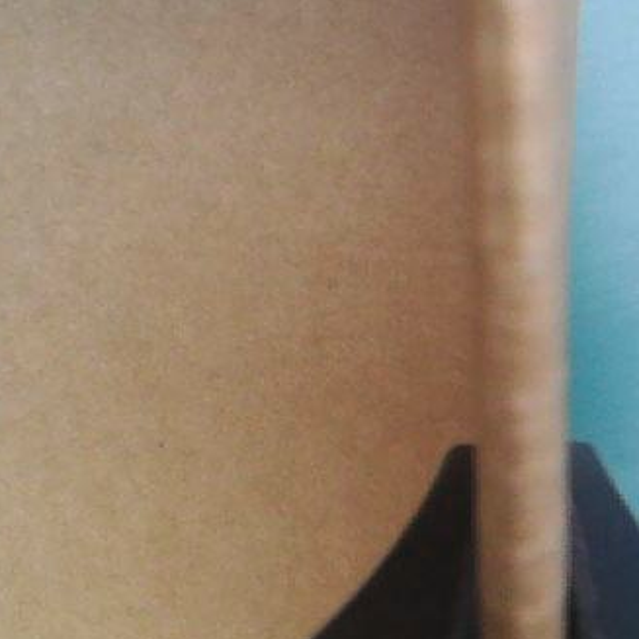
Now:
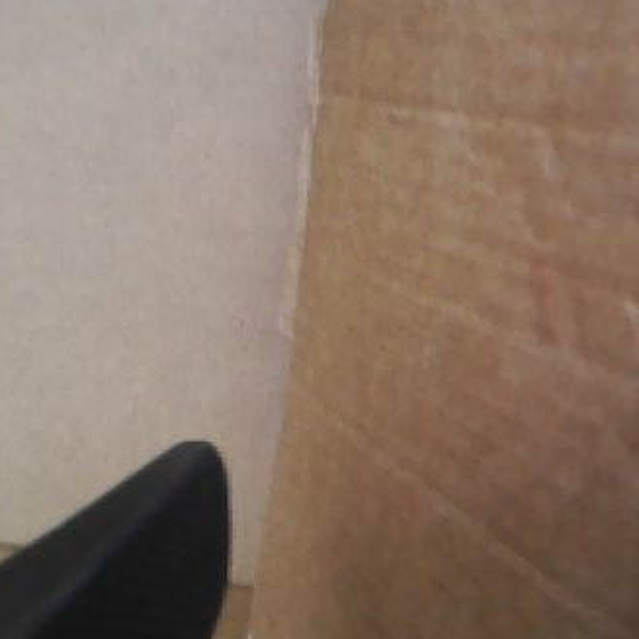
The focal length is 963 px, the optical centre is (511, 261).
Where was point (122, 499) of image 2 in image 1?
on the gripper
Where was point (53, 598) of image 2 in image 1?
on the gripper
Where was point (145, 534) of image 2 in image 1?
on the gripper
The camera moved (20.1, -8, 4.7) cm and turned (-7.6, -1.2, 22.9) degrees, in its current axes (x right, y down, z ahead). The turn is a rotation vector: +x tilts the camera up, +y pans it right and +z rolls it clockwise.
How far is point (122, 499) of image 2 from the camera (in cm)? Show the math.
In image 1: it moves with the camera, so can't triangulate
Depth by eye ≈ 10.1 cm
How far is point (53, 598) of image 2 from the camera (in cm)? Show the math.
In image 1: it moves with the camera, so can't triangulate
Depth by eye ≈ 8.2 cm
